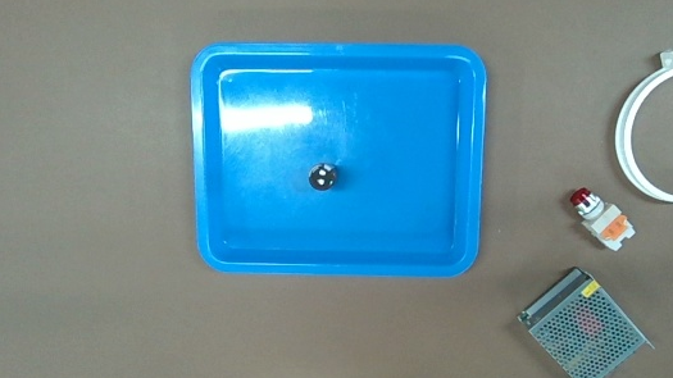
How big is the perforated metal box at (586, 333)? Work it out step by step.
Real span ≈ 12.3 cm
Edges: (548, 289), (615, 367)
Apparent span = √((615 - 548)² + (367 - 289)²) = 103 px
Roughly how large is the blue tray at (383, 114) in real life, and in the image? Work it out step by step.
Real span ≈ 33.3 cm
Edges: (194, 157), (481, 161)
Apparent span = √((481 - 194)² + (161 - 157)²) = 287 px
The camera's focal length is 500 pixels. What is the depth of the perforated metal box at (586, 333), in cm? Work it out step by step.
Depth = focal length × real span / apparent span = 500 × 12.3 / 103 = 59.7 cm
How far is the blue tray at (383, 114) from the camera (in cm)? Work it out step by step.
Depth = focal length × real span / apparent span = 500 × 33.3 / 287 = 58.0 cm
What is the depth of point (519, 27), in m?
0.574
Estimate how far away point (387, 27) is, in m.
0.575
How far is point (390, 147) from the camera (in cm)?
59.7
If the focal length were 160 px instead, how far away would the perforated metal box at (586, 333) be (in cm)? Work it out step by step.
Depth = focal length × real span / apparent span = 160 × 12.3 / 103 = 19.1 cm
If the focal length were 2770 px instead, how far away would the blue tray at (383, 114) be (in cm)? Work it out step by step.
Depth = focal length × real span / apparent span = 2770 × 33.3 / 287 = 321.4 cm
